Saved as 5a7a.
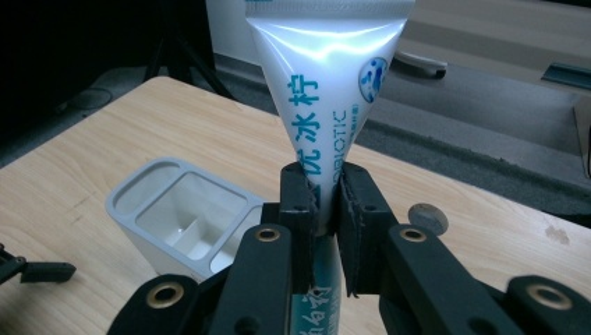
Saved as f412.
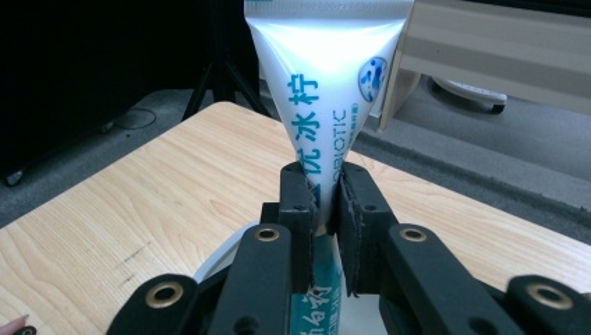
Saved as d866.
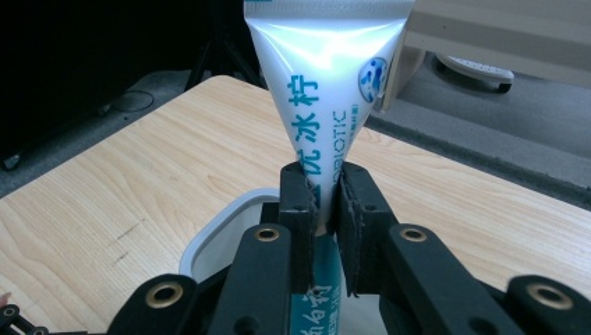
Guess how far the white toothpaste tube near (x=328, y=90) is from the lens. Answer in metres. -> approx. 0.079 m
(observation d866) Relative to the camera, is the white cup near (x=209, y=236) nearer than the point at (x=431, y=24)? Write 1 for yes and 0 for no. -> 1
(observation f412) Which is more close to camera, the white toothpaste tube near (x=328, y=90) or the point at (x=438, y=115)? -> the white toothpaste tube near (x=328, y=90)
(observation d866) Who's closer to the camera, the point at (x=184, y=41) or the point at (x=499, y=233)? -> the point at (x=499, y=233)
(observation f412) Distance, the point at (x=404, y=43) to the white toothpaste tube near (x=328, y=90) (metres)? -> approx. 1.315 m
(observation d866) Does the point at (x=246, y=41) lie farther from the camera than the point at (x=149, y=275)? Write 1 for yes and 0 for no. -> 1
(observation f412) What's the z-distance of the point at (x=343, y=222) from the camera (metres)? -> approx. 0.090 m
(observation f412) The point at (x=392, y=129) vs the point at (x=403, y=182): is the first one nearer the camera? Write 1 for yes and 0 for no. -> 0
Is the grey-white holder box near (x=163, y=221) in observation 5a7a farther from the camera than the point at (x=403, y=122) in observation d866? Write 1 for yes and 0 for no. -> 0
